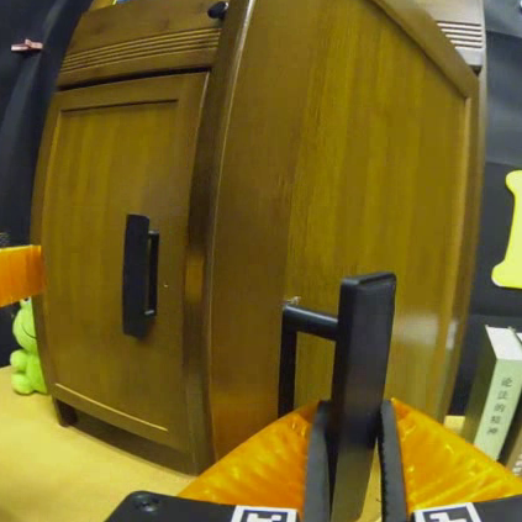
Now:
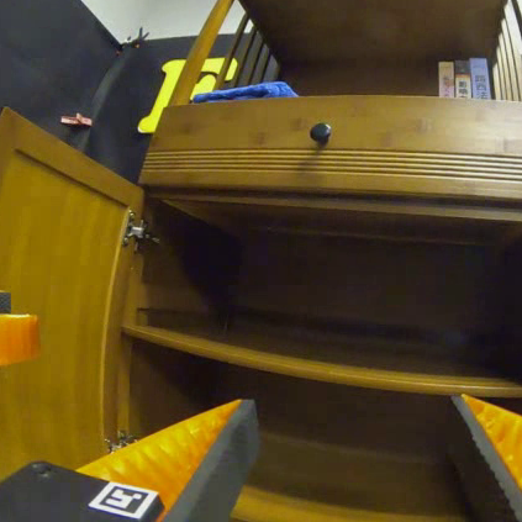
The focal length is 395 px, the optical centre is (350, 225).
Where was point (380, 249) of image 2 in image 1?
hidden
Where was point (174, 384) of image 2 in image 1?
hidden
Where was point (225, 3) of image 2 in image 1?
out of view
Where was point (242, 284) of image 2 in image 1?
hidden
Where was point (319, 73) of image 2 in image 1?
out of view
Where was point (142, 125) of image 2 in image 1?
hidden
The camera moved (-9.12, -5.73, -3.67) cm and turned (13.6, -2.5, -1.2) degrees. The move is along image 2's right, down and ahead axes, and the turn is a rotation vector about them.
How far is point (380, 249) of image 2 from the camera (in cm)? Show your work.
Same point in image 1: hidden, so can't triangulate
Estimated depth: about 82.2 cm
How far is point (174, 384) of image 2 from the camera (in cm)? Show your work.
Same point in image 1: hidden, so can't triangulate
Estimated depth: about 63.0 cm
